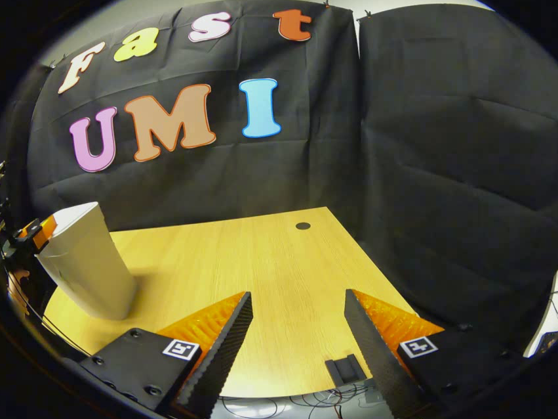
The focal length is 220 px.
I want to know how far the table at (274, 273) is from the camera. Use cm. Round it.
Roughly 55 centimeters.
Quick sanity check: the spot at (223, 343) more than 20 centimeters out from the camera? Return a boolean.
False
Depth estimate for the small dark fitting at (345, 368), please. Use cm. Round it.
Roughly 26 centimeters.
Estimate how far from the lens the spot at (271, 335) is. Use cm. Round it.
Roughly 36 centimeters.
